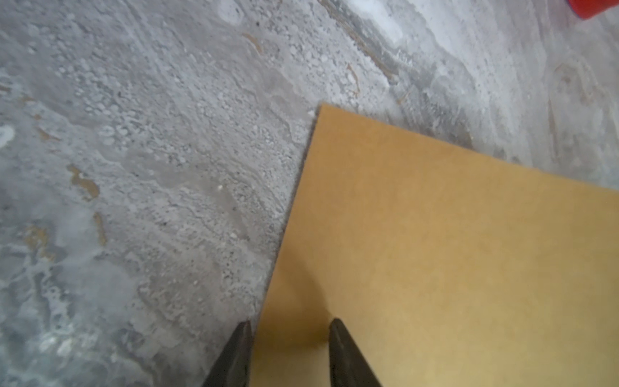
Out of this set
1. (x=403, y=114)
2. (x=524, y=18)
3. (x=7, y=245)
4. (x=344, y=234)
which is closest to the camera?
(x=7, y=245)

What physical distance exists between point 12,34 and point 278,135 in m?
0.087

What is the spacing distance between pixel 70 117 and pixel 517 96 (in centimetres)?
26.2

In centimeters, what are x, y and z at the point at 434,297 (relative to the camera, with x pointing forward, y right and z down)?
(11.8, 5.7, 4.5)

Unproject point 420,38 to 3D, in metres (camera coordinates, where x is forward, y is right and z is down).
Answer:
(0.145, 0.063, -0.084)

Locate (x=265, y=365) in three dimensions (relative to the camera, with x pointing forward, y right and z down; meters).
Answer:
(0.097, -0.018, 0.065)

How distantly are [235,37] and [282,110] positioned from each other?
0.107 feet

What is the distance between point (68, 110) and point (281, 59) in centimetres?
7.9

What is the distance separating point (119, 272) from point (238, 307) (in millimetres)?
43

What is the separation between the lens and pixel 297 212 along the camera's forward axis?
10.5cm

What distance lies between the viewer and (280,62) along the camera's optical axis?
0.344 ft

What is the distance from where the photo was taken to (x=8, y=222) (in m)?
0.065

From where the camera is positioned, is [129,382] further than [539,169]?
No

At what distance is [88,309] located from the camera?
73 mm

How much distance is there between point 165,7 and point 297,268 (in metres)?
0.107

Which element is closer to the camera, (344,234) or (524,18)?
(344,234)

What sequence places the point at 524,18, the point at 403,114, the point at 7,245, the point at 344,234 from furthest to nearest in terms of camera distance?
the point at 524,18
the point at 403,114
the point at 344,234
the point at 7,245

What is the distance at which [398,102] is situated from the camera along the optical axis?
136mm

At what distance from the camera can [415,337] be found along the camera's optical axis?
0.375ft

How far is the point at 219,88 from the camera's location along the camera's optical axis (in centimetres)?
9.3

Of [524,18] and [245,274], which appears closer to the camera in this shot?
[245,274]

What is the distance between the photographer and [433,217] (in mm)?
121

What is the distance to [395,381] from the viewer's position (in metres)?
0.111
